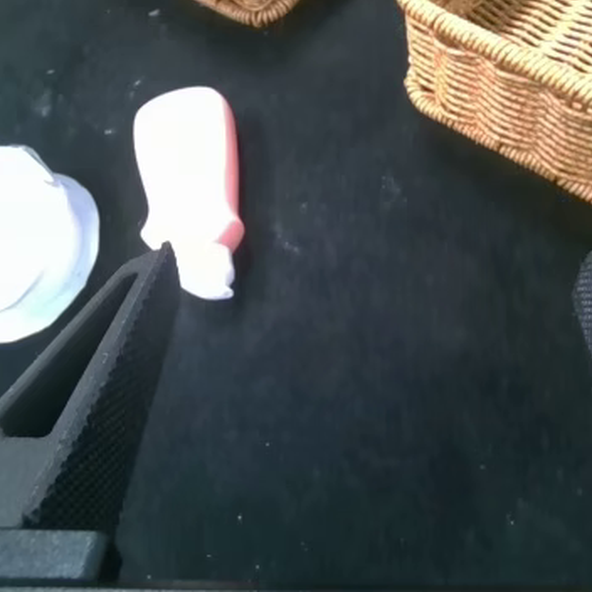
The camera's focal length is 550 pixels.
Q: Someone directly behind the camera, looking where it looks, wants to face the bottle at (184, 121). Should they turn right or left?
A: left
Q: Suppose a toy car drives from the bottle at (184, 121) straight to the photo's right side. Does it have to cross the middle of the photo?
A: yes
